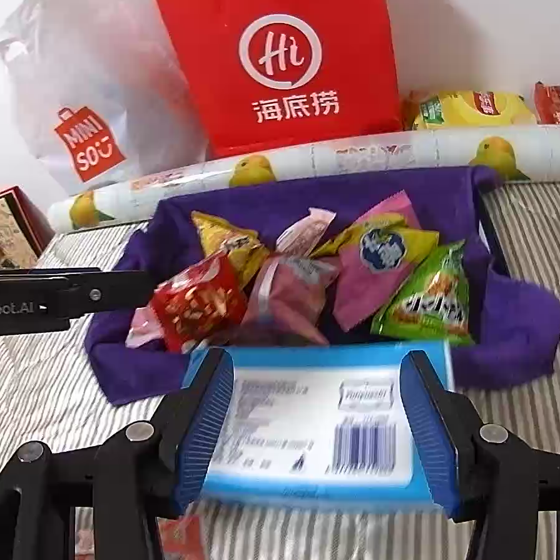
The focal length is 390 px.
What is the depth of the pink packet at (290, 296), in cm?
26.9
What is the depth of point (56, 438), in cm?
25.7
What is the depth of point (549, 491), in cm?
6.0
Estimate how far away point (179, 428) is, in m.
0.08
